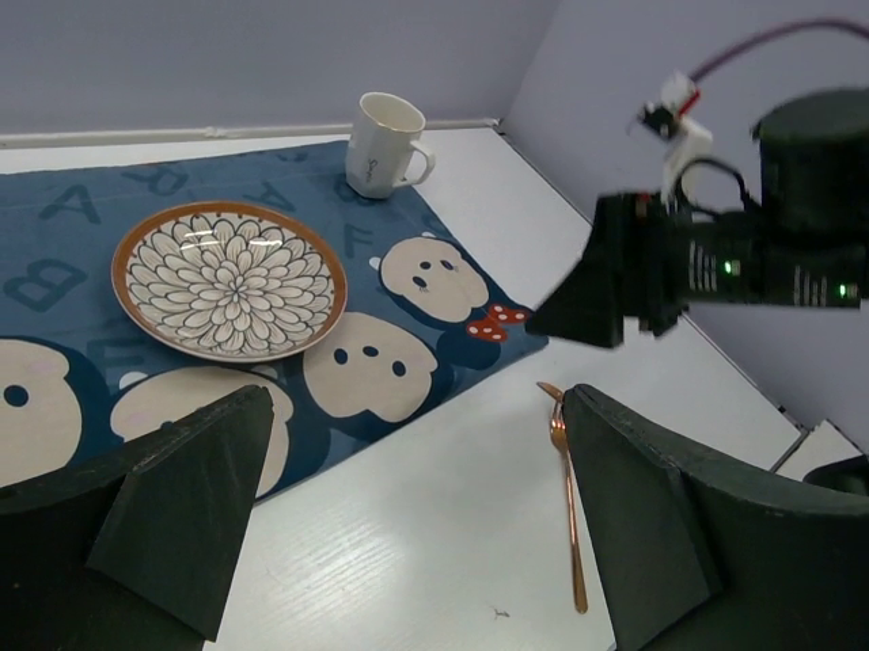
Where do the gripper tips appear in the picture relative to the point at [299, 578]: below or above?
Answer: Above.
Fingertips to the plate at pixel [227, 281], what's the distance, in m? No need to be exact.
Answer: 0.42 m.
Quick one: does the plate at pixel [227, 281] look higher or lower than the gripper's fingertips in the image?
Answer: Higher.
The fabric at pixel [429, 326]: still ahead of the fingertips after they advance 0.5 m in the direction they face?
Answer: No.
